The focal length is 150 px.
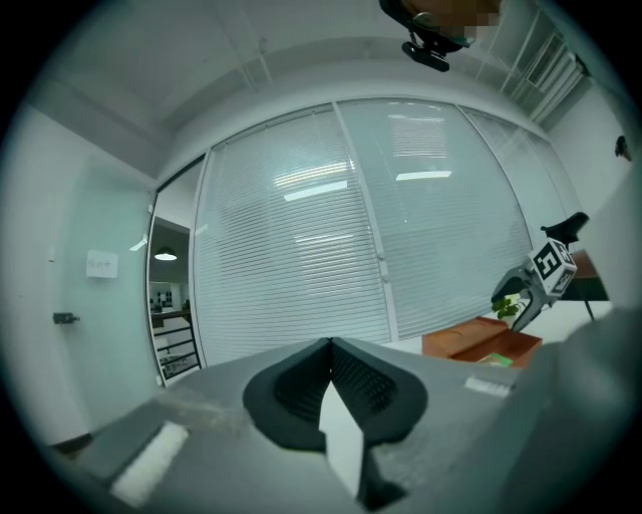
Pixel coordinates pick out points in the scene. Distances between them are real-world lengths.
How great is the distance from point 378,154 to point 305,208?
0.500 meters

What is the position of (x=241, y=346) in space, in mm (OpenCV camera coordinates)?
(-424, 460, 663)

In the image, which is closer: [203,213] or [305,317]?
[305,317]

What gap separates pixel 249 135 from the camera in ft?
2.953

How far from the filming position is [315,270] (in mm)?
665

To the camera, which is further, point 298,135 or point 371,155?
point 298,135

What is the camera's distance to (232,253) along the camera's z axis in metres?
0.748

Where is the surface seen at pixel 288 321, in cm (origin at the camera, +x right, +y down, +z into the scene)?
(-15.8, 28.9, 64.8)

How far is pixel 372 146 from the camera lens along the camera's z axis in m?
0.708

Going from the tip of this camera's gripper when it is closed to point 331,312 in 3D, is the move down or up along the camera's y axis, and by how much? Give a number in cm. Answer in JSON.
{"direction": "down", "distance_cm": 18.1}

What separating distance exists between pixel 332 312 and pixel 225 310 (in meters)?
0.573

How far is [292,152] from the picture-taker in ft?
2.603

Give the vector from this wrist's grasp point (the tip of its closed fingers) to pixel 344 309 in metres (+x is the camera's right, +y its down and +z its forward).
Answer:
(0.082, 0.166, 0.509)

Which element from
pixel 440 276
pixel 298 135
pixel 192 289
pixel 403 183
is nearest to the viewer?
pixel 440 276

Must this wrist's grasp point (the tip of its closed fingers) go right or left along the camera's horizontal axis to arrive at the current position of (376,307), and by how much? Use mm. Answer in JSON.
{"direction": "right", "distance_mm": 216}

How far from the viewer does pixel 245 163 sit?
0.845m

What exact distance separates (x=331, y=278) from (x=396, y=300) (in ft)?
0.967

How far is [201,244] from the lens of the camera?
0.798 m

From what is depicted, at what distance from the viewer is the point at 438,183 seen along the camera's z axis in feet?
2.056

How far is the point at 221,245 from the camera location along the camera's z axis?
77.0 centimetres

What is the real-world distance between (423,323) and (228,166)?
1.485 meters

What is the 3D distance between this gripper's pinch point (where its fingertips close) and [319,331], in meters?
0.577

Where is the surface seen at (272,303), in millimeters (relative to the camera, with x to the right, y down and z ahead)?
(-238, 214, 673)

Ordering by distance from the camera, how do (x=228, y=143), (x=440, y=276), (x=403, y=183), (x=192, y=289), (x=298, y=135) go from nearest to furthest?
(x=440, y=276) < (x=403, y=183) < (x=192, y=289) < (x=298, y=135) < (x=228, y=143)

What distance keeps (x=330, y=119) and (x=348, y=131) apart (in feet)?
0.628

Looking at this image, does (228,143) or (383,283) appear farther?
(228,143)

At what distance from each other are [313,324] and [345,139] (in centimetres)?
100.2
